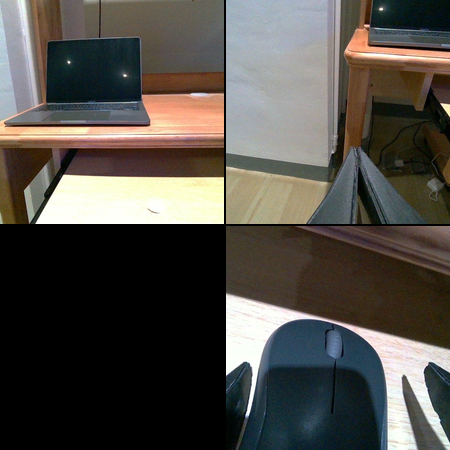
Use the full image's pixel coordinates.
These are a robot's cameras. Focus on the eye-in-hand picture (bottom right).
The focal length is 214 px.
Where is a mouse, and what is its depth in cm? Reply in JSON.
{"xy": [318, 396], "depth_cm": 8.3}
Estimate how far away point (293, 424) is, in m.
0.076
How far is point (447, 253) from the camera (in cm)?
8.1
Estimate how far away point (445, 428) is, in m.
0.088
